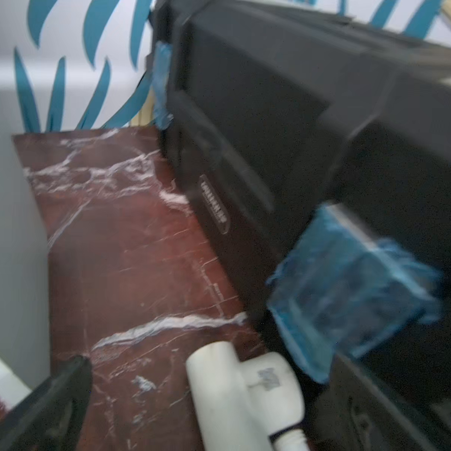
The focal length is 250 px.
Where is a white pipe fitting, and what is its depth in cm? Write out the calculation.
Location: (241, 394)
Endpoints: (194, 404), (302, 391)
Apparent size = √((302 - 194)² + (404 - 391)²) = 109 px
Real size ≈ 6.4 cm
Distance from the camera = focal length × real size / apparent size = 250 × 6.4 / 109 = 14.7 cm
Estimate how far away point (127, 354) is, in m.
0.18
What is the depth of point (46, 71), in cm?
36.2
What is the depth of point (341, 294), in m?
0.10
